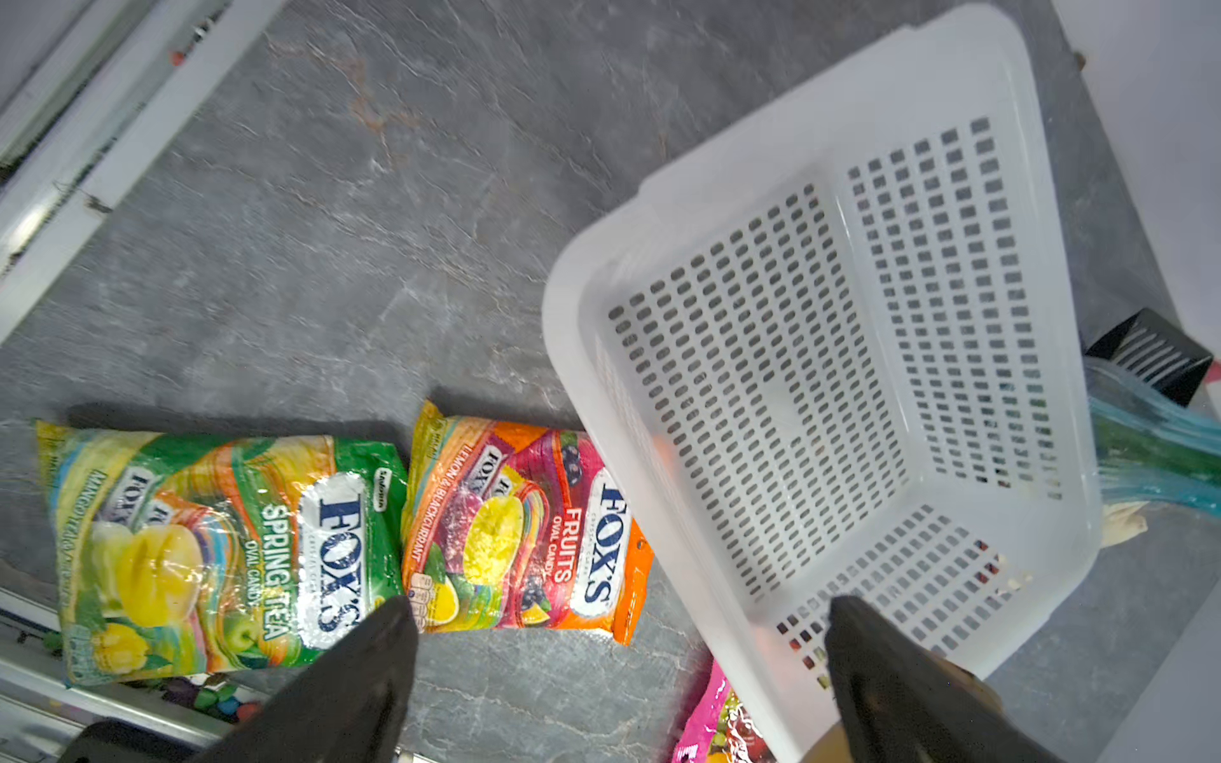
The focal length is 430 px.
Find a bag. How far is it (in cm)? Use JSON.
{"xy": [226, 549], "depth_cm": 22.0}
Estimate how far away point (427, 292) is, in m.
0.248
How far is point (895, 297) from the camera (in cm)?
31.2
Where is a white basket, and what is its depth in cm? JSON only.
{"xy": [811, 327], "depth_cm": 32.3}
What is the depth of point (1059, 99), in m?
0.352
